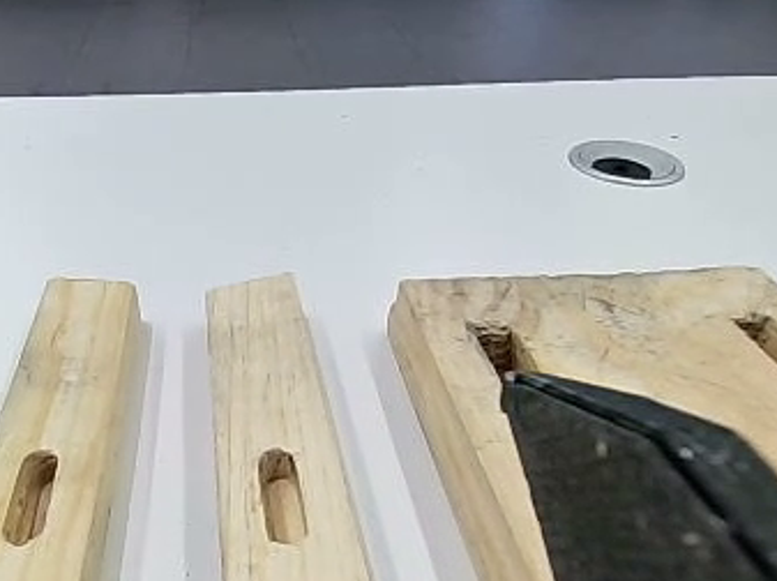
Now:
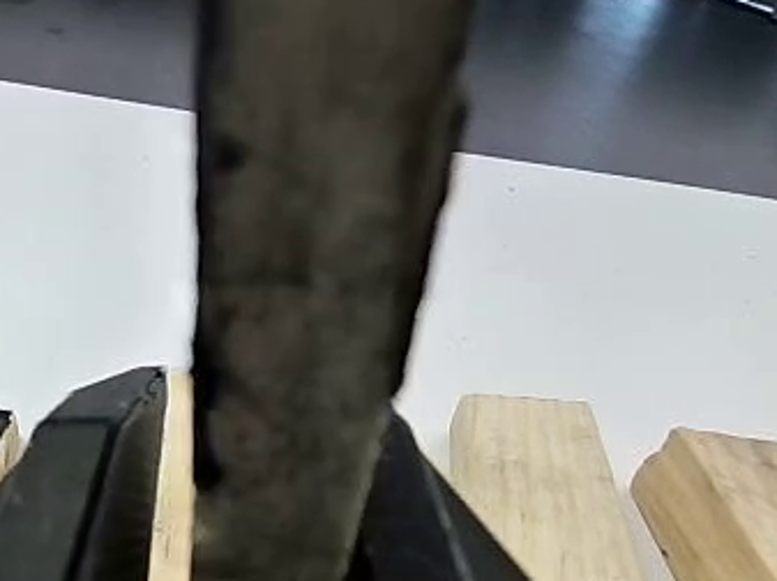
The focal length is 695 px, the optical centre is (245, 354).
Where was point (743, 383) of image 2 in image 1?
[504, 241]
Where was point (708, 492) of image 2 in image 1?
[413, 318]
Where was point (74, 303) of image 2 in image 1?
out of view
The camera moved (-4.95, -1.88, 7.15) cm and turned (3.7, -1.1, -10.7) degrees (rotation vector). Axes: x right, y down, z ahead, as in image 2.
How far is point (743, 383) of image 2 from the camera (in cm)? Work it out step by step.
In image 1: (504, 241)
Lens distortion: small
Without the rotation = (504, 241) rotated by (-3.7, 1.1, 10.7) degrees = (530, 337)
Parallax in x = 530 - 743 = -213 px
Pixels from centre = 530 - 245 = 285 px
Depth = (focal length * move right - pixels from centre * move ahead) / parallax = (695 * (-4.95) - 285 * 7.15) / (-213) = (-3440.25 - 2037.75) / (-213) = -5478 / (-213) = 25.7 cm
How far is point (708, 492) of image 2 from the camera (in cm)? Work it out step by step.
In image 1: (413, 318)
Lens distortion: small
Without the rotation = (413, 318) rotated by (-3.7, 1.1, 10.7) degrees = (427, 396)
Parallax in x = 427 - 708 = -281 px
Pixels from centre = 427 - 245 = 182 px
Depth = (focal length * move right - pixels from centre * move ahead) / parallax = (695 * (-4.95) - 182 * 7.15) / (-281) = (-3440.25 - 1301.3) / (-281) = -4741.55 / (-281) = 16.9 cm
